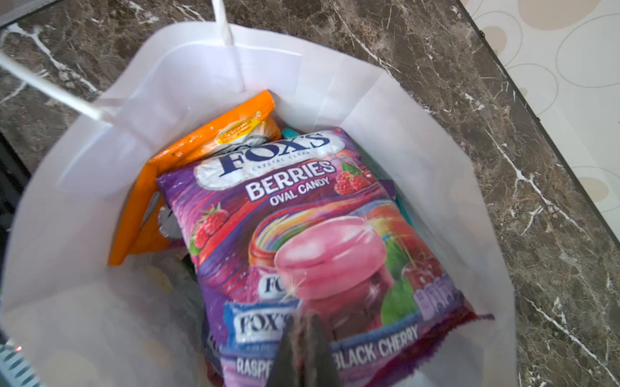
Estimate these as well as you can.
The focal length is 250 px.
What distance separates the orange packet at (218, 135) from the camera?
Depth: 147 mm.
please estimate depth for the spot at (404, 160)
Looks like 147 mm.
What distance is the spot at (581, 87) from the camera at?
Somewhere near 429 mm.
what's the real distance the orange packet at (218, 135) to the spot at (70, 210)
They're about 75 mm apart.
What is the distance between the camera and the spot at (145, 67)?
It's about 98 mm away.
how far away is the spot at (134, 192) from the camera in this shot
Close to 136 mm.
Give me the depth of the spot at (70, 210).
100 mm from the camera.
